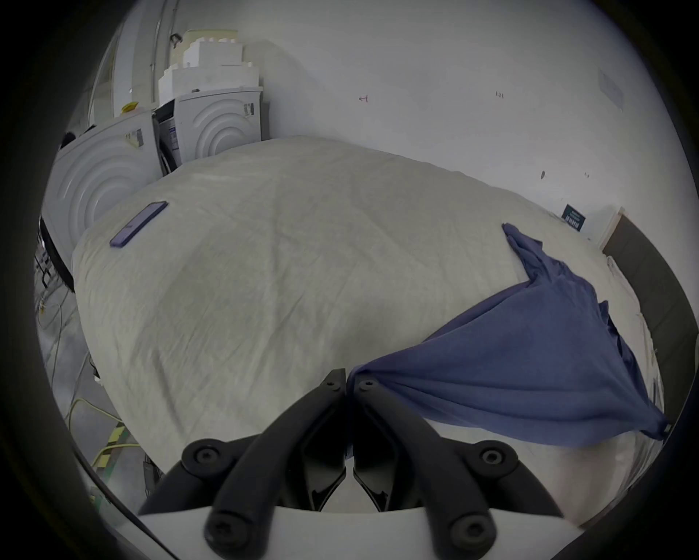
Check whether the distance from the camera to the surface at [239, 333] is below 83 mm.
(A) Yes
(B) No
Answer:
B
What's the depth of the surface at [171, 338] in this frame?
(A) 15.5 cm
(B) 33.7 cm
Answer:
A
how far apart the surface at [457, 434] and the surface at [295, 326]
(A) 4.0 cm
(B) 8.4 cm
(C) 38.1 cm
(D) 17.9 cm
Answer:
D
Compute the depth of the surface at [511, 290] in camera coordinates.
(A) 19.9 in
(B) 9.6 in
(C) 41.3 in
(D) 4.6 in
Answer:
B
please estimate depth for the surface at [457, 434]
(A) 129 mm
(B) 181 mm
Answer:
A
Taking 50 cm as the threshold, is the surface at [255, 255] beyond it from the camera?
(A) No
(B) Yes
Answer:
A
